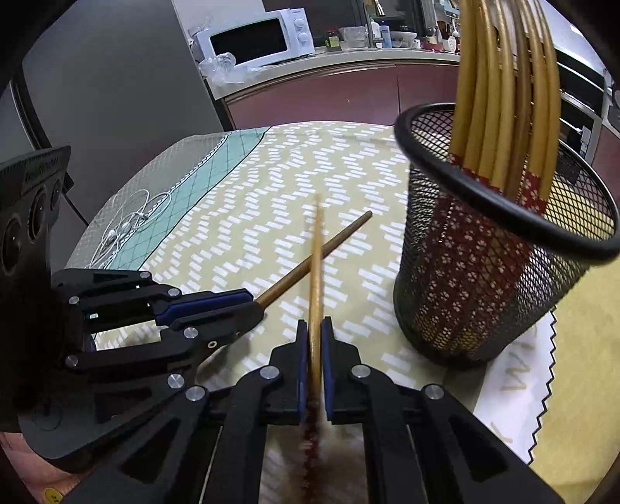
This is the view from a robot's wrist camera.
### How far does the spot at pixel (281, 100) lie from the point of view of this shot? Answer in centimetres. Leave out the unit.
63.7

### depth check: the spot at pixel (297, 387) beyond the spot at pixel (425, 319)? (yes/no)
no

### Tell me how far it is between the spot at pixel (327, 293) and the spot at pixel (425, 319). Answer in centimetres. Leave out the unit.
6.2

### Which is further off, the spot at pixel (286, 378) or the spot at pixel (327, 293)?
spot at pixel (327, 293)

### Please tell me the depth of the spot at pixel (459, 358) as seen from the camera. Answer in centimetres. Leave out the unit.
9.4

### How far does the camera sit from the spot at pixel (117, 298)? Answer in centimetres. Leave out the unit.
9.8

